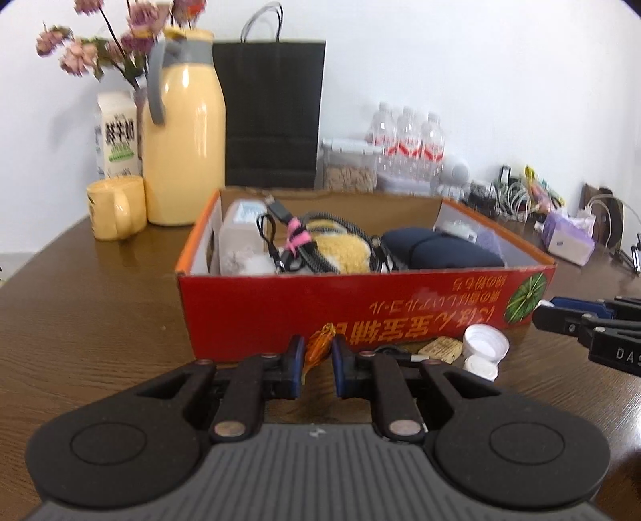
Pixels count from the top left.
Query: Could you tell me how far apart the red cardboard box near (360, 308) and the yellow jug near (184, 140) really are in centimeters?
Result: 35.6 cm
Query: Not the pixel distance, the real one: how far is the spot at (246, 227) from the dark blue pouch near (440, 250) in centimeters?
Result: 17.8 cm
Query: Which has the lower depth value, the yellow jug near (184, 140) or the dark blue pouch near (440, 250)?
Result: The dark blue pouch
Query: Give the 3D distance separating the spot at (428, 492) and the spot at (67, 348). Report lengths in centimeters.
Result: 26.7 cm
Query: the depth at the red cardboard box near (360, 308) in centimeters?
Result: 19.1 cm
